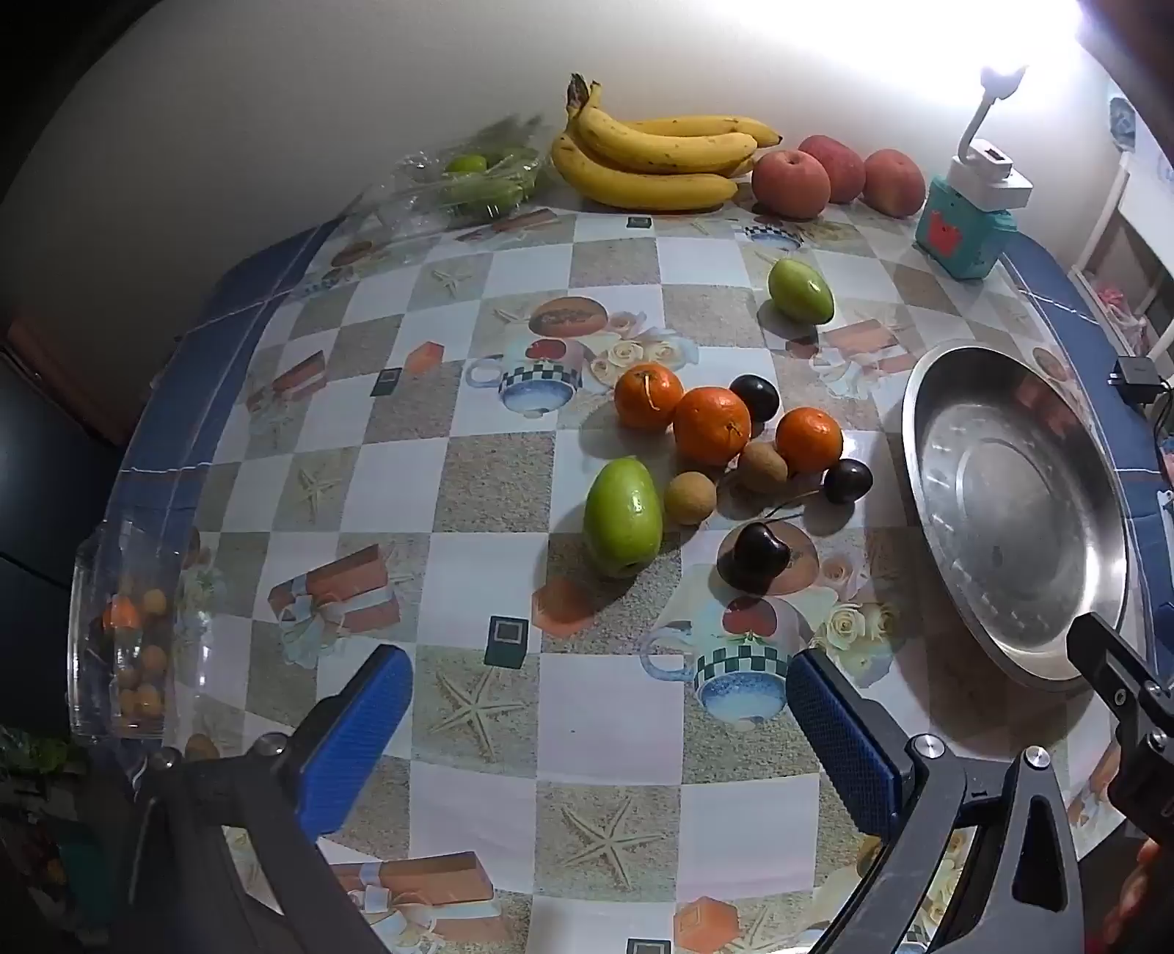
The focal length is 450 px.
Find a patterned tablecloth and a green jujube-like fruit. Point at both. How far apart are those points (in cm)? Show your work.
Patterned tablecloth: pixel (500, 478), depth ≈ 24.8 cm
Green jujube-like fruit: pixel (624, 518), depth ≈ 19.4 cm
Offset in the image plane ≈ 6.9 cm
Depth offset = 24.8 - 19.4 = 5.4 cm
Total distance = sqrt(offset in the image plane^2 + depth offset^2) = sqrt(6.9^2 + 5.4^2) = 8.8 cm
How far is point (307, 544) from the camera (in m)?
0.246
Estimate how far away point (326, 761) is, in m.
0.061
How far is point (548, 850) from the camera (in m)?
0.169
